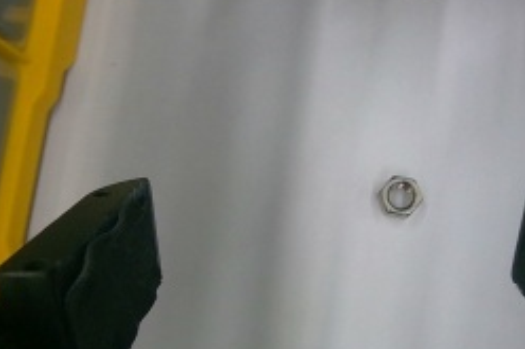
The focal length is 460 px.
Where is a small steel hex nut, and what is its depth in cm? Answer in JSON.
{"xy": [399, 193], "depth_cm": 25.9}
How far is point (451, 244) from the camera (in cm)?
25.8
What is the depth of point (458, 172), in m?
0.26
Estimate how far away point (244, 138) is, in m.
0.27
